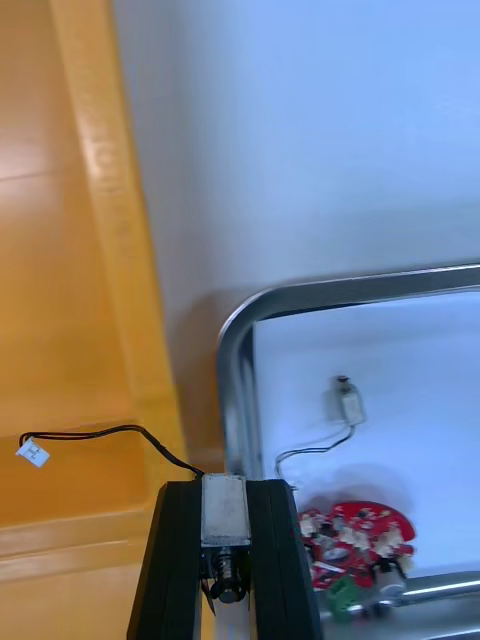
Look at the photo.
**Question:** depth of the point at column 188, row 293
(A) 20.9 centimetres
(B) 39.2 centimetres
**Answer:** A

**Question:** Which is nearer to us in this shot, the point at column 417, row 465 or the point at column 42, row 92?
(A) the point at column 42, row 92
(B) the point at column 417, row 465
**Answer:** A

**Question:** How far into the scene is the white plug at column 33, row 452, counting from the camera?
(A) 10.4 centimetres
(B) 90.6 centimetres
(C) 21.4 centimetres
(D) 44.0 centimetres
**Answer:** C

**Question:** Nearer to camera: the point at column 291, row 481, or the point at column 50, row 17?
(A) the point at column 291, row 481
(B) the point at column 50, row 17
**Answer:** B

